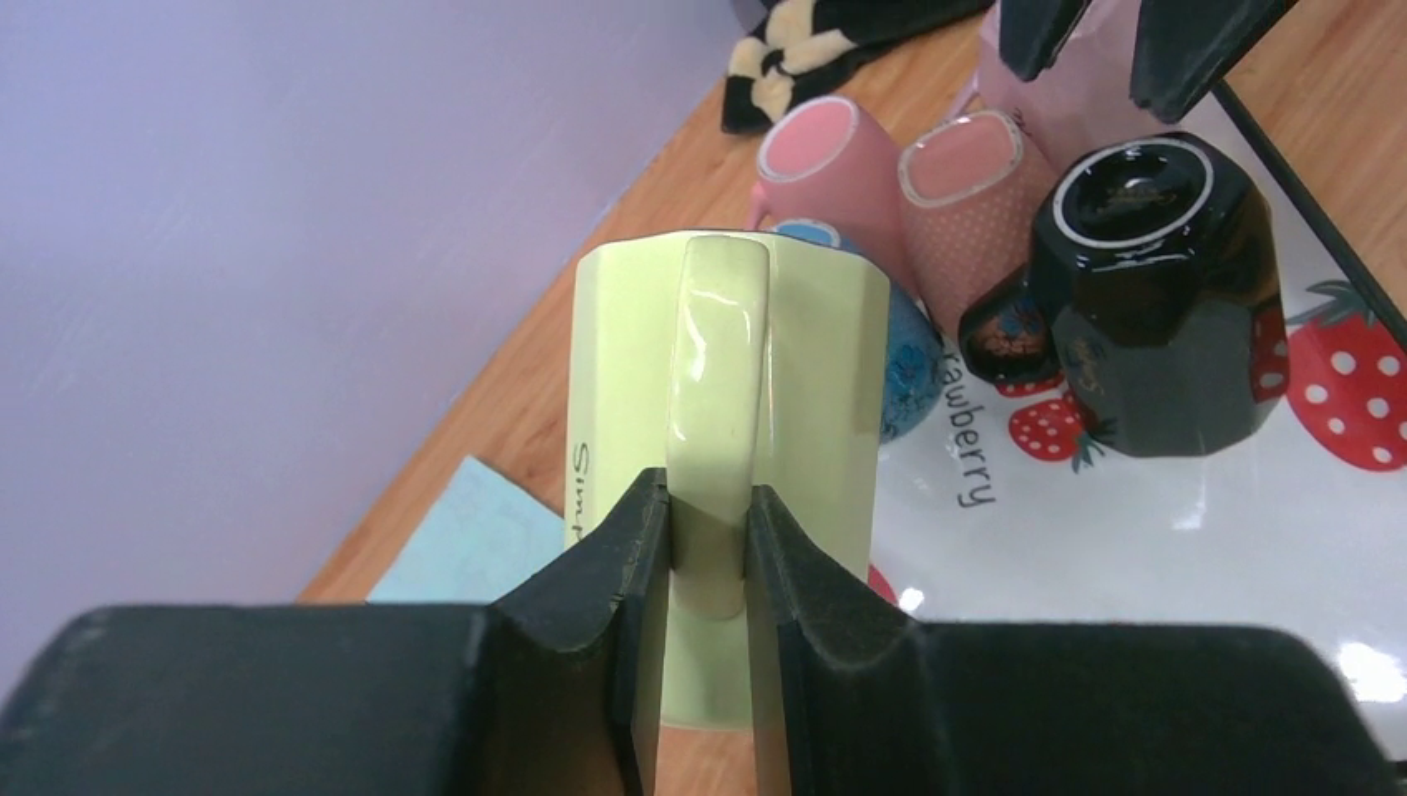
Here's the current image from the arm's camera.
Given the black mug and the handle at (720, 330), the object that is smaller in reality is the handle.
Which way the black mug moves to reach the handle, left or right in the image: left.
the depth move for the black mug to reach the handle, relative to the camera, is closer
